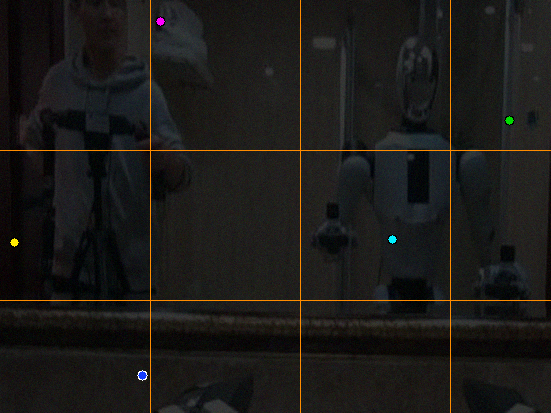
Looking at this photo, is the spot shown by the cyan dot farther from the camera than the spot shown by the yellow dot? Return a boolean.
False
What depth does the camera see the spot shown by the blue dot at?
Approximately 460 mm.
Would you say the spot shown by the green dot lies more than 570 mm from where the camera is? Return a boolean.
True
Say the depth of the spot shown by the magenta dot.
Approximately 2386 mm.
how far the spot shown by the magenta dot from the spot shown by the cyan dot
Approximately 1908 mm.
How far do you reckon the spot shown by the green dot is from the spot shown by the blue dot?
Approximately 941 mm.
